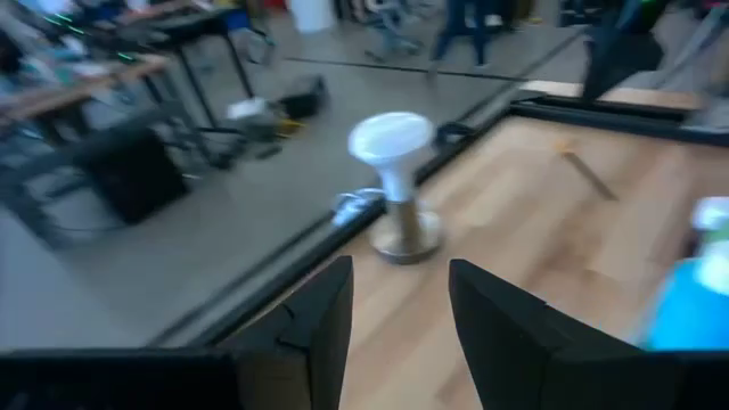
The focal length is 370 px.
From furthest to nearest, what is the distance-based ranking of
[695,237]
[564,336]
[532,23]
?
[532,23]
[695,237]
[564,336]

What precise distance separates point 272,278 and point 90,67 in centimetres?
270.6

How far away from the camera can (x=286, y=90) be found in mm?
3366

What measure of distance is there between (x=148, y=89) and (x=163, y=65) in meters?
0.534

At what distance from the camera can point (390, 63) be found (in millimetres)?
3979

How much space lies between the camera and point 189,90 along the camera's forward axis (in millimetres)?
3170

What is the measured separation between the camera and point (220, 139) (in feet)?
10.254

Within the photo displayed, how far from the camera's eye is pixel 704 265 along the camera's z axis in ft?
0.691

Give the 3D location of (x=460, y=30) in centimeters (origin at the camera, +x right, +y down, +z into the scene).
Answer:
(93.9, -180.2, 370.8)

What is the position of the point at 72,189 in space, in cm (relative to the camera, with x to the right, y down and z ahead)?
(-201.8, -12.9, 249.1)

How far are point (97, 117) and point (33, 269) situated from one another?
107.3 cm

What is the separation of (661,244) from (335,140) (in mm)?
2517

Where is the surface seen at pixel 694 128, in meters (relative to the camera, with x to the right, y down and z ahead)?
(0.484, -0.119, 0.540)

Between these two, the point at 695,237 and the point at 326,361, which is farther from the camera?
the point at 695,237

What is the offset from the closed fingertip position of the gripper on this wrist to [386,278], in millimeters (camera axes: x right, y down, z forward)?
(14, 69, 355)

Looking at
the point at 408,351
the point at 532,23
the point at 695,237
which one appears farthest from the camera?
the point at 532,23

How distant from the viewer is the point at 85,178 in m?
2.194

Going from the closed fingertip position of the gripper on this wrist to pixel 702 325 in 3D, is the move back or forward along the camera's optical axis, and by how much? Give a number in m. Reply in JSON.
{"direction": "forward", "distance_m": 0.105}

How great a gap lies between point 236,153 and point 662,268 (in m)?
2.915

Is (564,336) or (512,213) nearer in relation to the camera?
(564,336)

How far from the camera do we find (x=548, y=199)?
0.517 metres

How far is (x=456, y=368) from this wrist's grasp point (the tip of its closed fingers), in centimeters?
28.8

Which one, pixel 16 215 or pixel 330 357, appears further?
pixel 16 215

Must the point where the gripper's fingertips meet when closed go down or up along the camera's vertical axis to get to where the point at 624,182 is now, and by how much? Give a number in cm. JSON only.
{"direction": "up", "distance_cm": 5.5}

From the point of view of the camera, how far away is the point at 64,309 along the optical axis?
1.879 m

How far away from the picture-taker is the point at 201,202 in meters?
2.473

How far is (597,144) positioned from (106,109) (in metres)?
3.238
